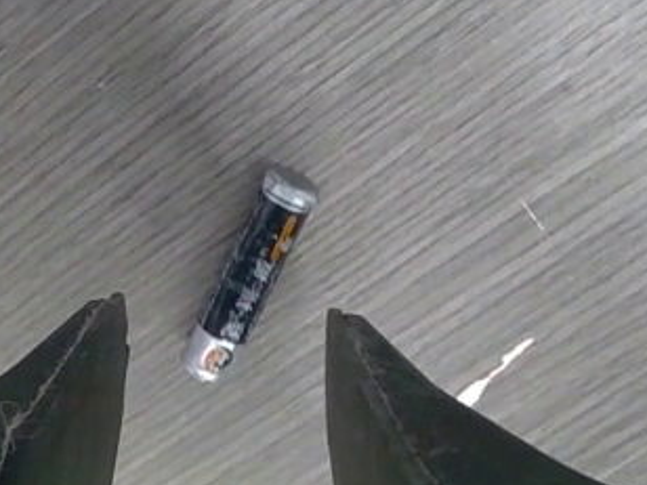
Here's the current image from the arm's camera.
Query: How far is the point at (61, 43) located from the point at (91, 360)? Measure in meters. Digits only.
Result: 0.06
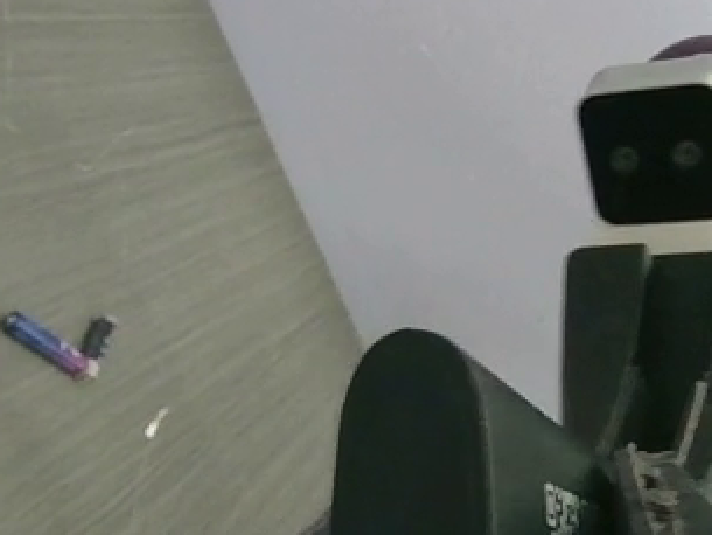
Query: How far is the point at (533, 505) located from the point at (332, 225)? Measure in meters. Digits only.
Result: 0.75
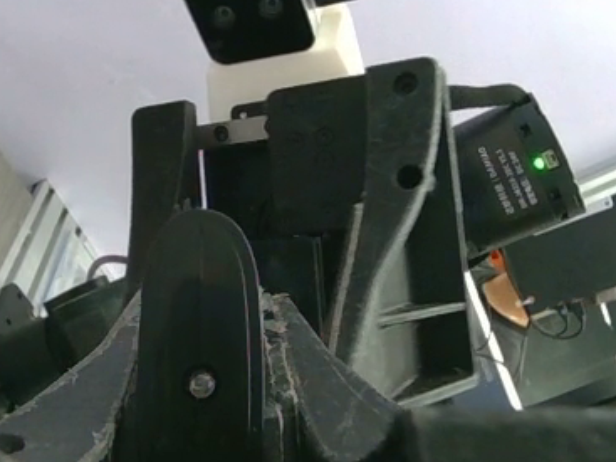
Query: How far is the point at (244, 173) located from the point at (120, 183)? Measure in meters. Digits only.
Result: 0.61
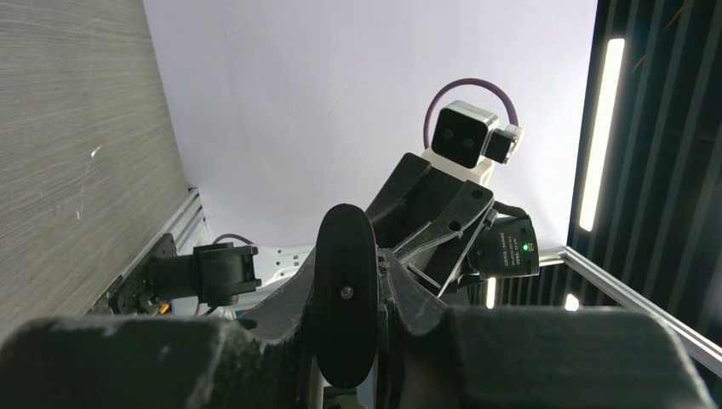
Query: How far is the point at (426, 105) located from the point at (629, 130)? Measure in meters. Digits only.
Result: 2.04
